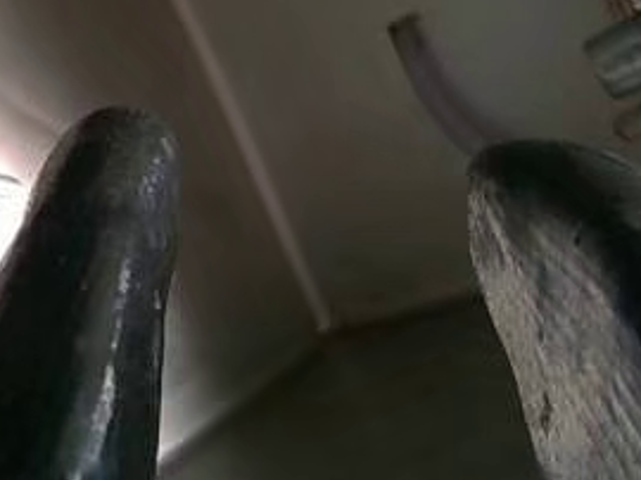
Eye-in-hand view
Input: Identify whichever of the surface at (243, 236) and the surface at (485, 191) lies farther from the camera.
[A] the surface at (243, 236)
[B] the surface at (485, 191)
Output: [A] the surface at (243, 236)
Input: Which of the two, the surface at (326, 300) or the surface at (407, 32), is further from the camera?
[A] the surface at (407, 32)
[B] the surface at (326, 300)
Output: [B] the surface at (326, 300)
Input: Not the pixel distance, the real one: how far is the surface at (407, 32) from the surface at (217, 15)?
[A] 119 mm
[B] 25 mm
[C] 54 mm
Output: [A] 119 mm
Input: Give me the direct distance from the surface at (485, 191) to the surface at (243, 236).
[A] 433 mm
[B] 215 mm
Output: [A] 433 mm
Input: What depth does the camera see the surface at (307, 319) at?
[A] 259 mm
[B] 543 mm
Output: [B] 543 mm
Input: How far away does the surface at (217, 15) sit from the point where this was shot?
[A] 315 mm
[B] 524 mm
Output: [B] 524 mm
